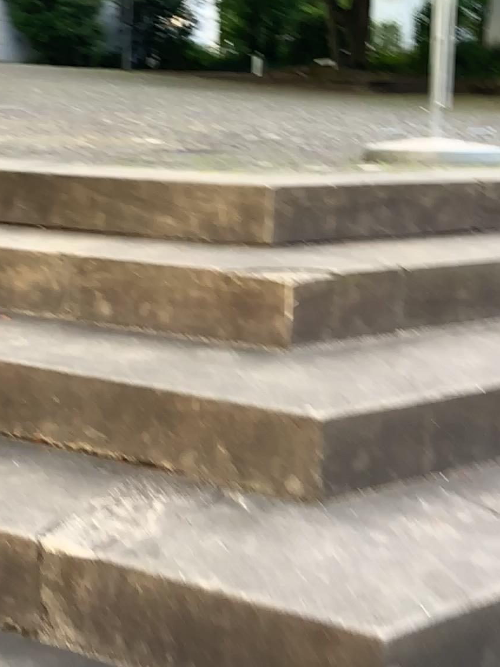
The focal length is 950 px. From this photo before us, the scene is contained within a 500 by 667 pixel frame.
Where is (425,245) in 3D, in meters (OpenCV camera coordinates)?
(0.43, -0.22, 2.37)

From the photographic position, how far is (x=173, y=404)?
1.62 metres

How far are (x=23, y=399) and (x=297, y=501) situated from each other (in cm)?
55

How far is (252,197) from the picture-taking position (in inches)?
90.5

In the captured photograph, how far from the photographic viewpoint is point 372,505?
4.79 feet

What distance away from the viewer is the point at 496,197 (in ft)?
8.90

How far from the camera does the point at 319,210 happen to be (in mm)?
2355

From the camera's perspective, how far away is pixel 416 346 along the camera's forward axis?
6.05 ft

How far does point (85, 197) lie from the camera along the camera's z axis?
239cm

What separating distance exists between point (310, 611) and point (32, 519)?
44 cm

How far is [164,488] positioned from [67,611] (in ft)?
0.85

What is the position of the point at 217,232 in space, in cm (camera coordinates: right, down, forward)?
(-8, -24, 226)

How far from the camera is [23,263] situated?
2.14 meters

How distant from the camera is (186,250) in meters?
2.13

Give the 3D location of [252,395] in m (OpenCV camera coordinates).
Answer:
(0.00, 0.10, 1.61)
